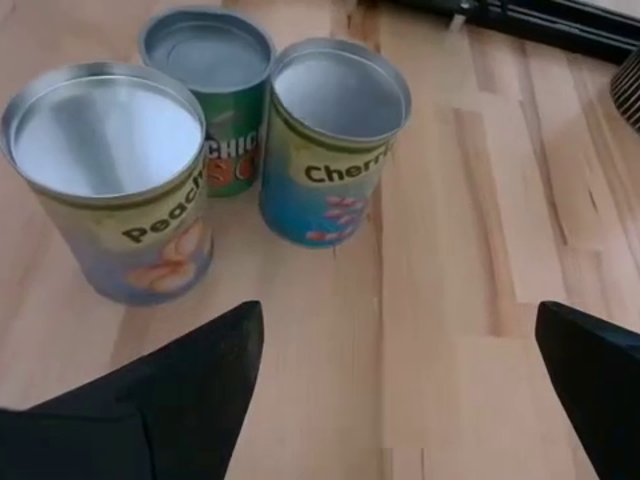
**Question:** Answer up or down. In the frame, which way is the peach can @ x=110, y=188 from the green can @ x=211, y=72?
**Answer:** Down.

**Question:** In the picture, would the cherry can @ x=331, y=139 be moved right or left to get to the green can @ x=211, y=72?
**Answer:** Left.

**Question:** Considering the gripper fingers open to 3 centimeters, is the peach can @ x=110, y=188 too wide to fit between them? Write 1 for yes and 0 for no.
**Answer:** 1

**Question:** Pretend the robot grabs the green can @ x=211, y=72 and brings it to the peach can @ x=110, y=188. Does the gripper carry it left or right in the frame?
**Answer:** Left.

